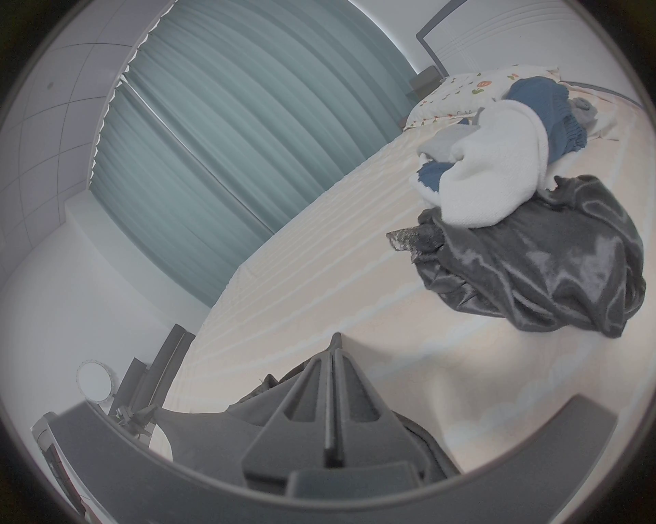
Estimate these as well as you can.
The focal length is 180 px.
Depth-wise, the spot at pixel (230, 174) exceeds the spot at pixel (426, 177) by one hundred eight centimetres.
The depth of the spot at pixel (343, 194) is sixty-eight centimetres.
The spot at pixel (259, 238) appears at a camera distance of one hundred sixty-two centimetres.
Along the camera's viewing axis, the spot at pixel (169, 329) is one hundred fifty-six centimetres out.
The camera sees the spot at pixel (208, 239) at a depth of one hundred sixty-one centimetres.
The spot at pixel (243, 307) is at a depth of fifty-eight centimetres.
